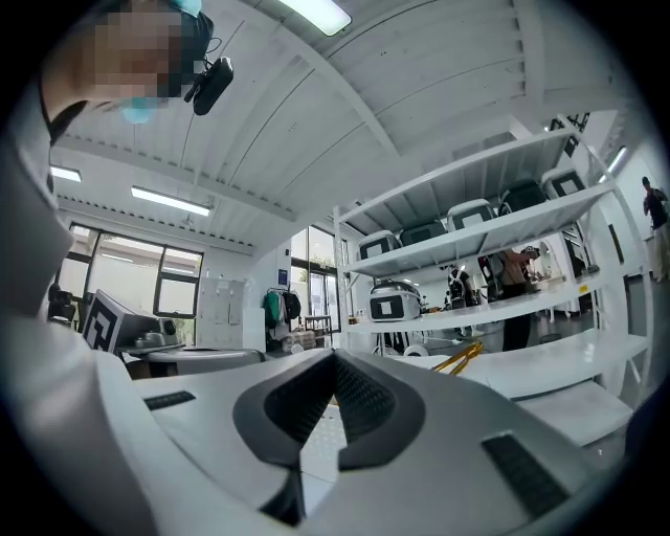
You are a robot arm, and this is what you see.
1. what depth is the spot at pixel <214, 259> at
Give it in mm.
2991
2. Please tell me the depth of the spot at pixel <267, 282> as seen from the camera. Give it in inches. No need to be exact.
148
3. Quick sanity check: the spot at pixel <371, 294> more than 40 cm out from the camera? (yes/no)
yes
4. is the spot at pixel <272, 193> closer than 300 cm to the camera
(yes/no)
yes
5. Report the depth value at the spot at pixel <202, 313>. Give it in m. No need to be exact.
2.29
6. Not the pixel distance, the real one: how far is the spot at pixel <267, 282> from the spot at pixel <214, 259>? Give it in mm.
1358
